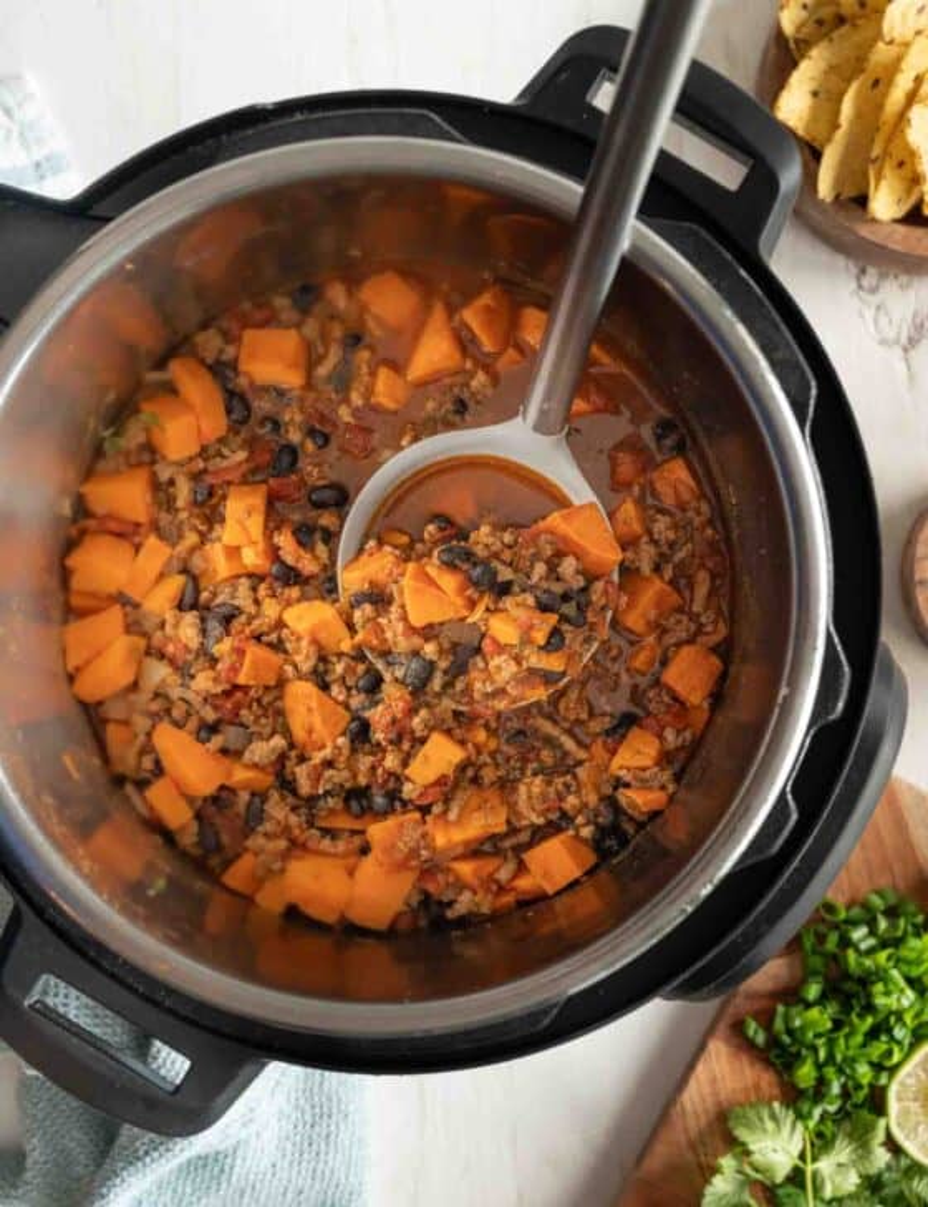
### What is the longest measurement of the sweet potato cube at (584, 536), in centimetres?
2.7

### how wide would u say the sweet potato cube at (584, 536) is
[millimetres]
16

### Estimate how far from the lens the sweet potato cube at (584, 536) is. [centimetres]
69.3

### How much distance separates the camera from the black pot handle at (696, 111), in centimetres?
63.6

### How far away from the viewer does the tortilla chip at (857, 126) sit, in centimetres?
71.0

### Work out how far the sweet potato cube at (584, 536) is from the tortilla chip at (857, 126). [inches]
6.4

